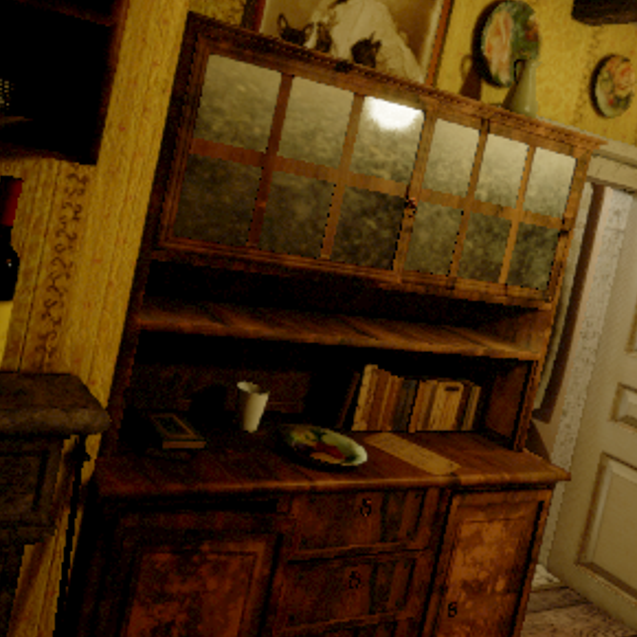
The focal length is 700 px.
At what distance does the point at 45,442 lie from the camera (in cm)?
156

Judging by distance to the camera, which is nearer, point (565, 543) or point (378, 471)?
point (378, 471)

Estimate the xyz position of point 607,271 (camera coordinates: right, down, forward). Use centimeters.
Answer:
(151, -31, 419)

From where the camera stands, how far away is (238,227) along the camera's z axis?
2011 millimetres

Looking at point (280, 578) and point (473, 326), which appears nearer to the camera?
point (280, 578)

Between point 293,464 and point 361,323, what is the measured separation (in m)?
0.61

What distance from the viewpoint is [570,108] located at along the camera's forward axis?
3476mm

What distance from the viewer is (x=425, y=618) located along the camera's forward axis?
2.75 meters

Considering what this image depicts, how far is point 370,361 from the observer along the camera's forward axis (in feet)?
9.23

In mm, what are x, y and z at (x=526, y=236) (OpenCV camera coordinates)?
(742, -332, 2794)

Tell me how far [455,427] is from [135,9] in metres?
2.17

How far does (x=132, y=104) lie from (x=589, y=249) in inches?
166

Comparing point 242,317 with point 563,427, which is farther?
point 563,427

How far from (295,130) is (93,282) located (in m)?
0.75

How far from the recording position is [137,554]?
6.43 feet

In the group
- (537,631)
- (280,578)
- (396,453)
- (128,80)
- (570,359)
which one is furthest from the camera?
(570,359)

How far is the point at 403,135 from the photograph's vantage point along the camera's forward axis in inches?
87.9

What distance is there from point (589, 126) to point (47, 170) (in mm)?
2870

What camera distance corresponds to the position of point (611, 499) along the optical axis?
163 inches

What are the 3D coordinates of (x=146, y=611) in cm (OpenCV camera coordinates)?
(-48, 77, 202)

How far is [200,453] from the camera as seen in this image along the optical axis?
2.20 m

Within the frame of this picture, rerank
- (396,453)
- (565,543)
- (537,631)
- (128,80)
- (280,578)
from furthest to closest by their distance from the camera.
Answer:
(565,543) > (537,631) > (396,453) > (280,578) > (128,80)

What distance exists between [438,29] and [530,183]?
729mm
